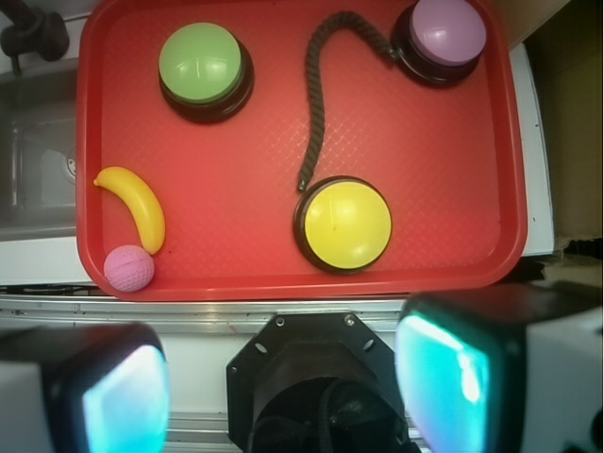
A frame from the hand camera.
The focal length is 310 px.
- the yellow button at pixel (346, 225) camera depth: 26.2 centimetres
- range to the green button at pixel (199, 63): 26.5 centimetres
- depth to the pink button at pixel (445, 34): 25.8 centimetres
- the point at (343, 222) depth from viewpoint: 26.2 centimetres
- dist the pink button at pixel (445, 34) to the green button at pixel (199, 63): 21.7 centimetres
